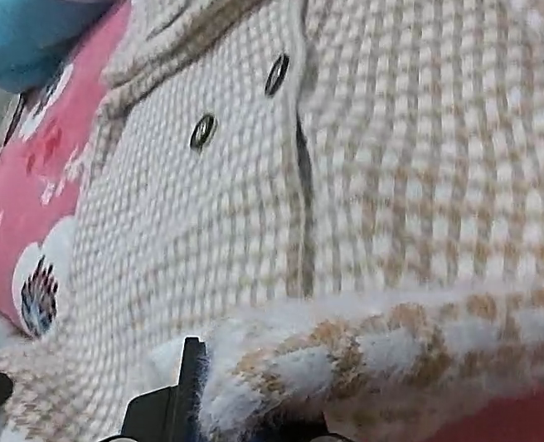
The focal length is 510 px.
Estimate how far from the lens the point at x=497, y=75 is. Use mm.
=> 178 mm
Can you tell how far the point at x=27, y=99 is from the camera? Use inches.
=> 43.5 in
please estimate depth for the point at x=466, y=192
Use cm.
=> 16.8 cm
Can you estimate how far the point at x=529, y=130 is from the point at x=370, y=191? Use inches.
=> 2.6 in
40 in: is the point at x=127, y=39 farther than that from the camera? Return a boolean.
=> false
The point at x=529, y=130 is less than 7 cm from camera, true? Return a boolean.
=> false
